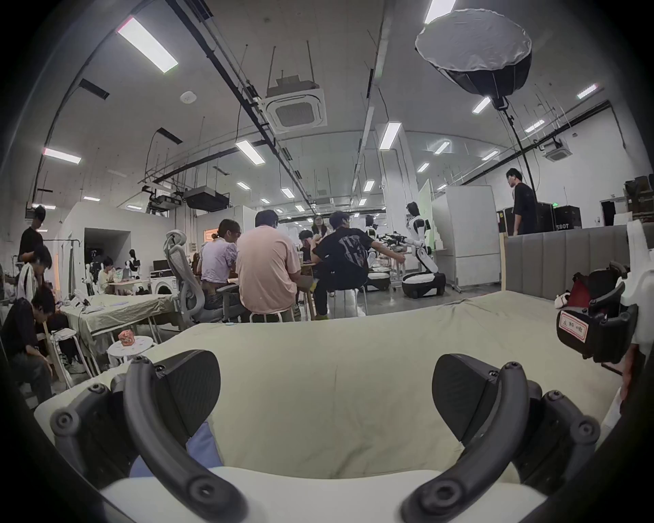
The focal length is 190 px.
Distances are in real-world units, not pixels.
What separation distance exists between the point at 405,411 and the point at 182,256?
1.649 meters

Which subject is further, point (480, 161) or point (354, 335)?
point (480, 161)

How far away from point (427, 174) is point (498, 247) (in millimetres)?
5782

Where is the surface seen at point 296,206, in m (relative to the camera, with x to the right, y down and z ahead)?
(-1.330, -2.442, 8.156)

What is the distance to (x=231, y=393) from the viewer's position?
402 mm

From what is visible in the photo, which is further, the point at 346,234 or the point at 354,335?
the point at 346,234

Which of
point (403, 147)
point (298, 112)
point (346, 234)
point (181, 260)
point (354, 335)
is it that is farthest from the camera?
point (403, 147)

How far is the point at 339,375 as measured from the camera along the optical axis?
0.494 m

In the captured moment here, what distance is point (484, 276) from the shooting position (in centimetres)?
264.4

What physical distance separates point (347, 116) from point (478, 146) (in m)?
5.627

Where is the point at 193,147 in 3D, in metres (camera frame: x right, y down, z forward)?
(-4.117, -3.533, 4.354)

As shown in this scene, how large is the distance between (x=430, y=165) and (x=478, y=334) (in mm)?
8347

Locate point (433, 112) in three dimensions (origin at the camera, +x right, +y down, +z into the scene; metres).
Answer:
(3.209, -4.552, 4.151)

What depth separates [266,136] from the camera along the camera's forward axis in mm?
3589

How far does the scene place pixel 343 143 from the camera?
6.114 metres

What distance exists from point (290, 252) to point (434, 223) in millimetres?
3265

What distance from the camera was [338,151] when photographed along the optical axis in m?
6.548

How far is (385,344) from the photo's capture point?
2.115 feet

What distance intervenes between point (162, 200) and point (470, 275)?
852.3 cm

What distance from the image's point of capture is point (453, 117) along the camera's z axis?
4.205 metres

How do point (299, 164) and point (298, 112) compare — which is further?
point (299, 164)

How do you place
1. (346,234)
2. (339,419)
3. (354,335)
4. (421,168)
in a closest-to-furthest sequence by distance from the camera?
(339,419)
(354,335)
(346,234)
(421,168)

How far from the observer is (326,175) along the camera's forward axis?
7.936m
